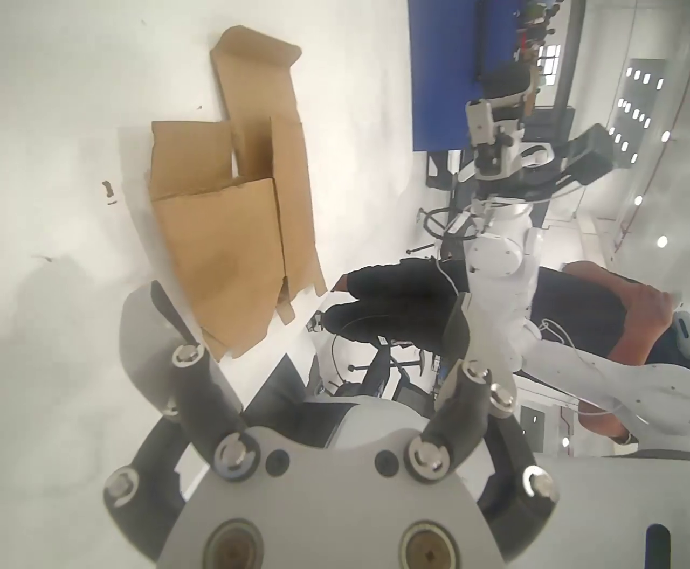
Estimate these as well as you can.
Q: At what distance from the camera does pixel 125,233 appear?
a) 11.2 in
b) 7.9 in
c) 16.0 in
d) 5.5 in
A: d) 5.5 in
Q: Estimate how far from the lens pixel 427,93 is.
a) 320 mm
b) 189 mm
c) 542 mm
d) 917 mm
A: c) 542 mm
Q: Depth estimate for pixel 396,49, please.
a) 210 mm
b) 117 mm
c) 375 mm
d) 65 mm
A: c) 375 mm
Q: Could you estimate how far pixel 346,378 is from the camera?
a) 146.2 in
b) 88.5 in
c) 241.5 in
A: b) 88.5 in
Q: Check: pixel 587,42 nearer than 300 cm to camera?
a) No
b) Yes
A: a) No
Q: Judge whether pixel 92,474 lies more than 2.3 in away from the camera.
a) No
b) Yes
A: b) Yes
